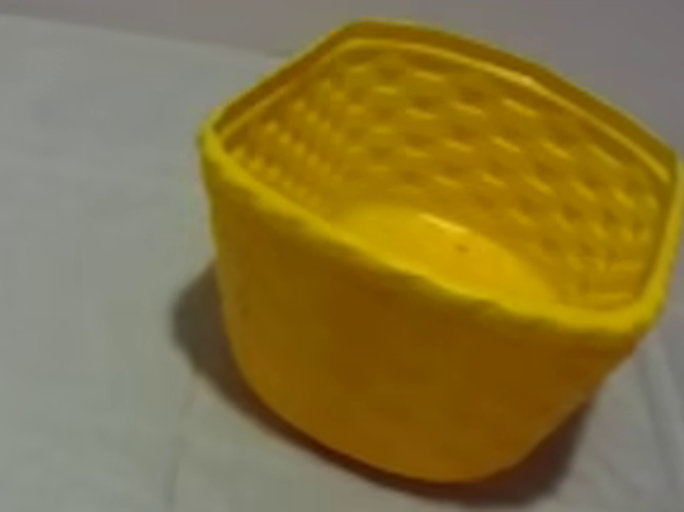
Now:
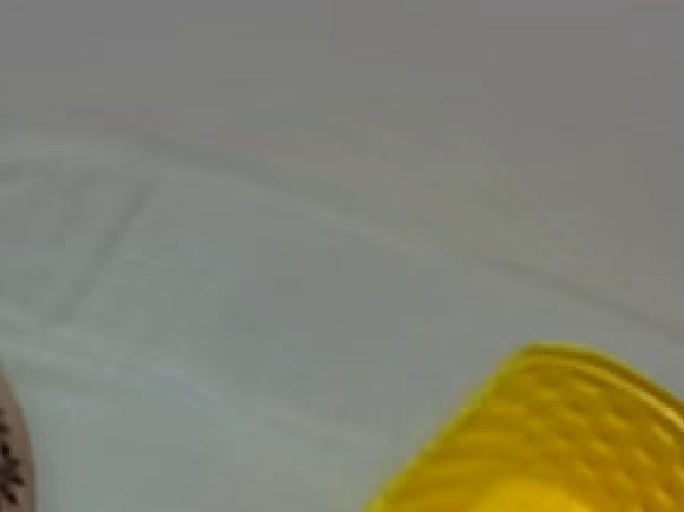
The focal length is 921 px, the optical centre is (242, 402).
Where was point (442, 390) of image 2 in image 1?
hidden
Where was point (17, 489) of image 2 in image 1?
out of view
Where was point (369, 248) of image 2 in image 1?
[175, 57]
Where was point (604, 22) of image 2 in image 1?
out of view
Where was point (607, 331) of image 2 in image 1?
hidden
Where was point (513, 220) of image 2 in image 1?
[318, 12]
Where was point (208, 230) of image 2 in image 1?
[7, 56]
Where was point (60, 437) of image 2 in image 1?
out of view
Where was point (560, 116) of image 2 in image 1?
out of view
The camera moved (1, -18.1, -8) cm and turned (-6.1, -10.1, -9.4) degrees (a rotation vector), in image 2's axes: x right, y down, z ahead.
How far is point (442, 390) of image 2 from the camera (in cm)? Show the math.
Match in image 1: hidden, so can't triangulate
Depth by eye ≈ 57.0 cm
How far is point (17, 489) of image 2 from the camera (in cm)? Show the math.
Match in image 1: out of view, so can't triangulate
Depth by eye ≈ 47.6 cm
